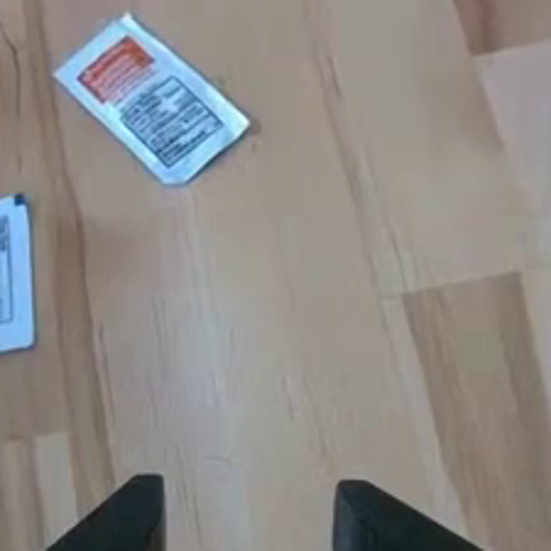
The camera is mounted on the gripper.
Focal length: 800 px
**Is the breadth of the white packet located at <165, 111> smaller than 1.5 cm?**
no

**What's the camera depth reading for the white packet located at <165, 111>?**
Roughly 24.2 cm.

